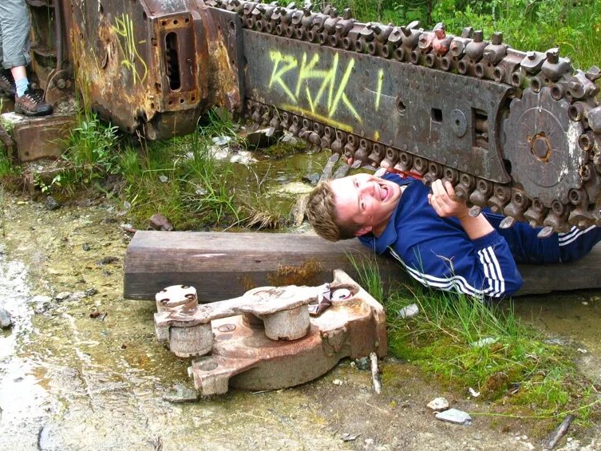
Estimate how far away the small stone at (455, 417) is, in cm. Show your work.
Endpoints: (436, 413), (471, 419)
Actual size ≈ 12.9 cm
Size in pixels = √((471 − 436)² + (419 − 413)²) = 36 px
Focal length ≈ 920 px
Depth = focal length × actual size ÷ size in pixels = 920 × 12.9 ÷ 36 = 329.7 cm
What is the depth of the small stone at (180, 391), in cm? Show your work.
Endpoints: (162, 395), (199, 395)
Actual size ≈ 14.2 cm
Size in pixels = 199 − 162 = 37 px
Depth = focal length × actual size ÷ size in pixels = 920 × 14.2 ÷ 37 = 353.1 cm
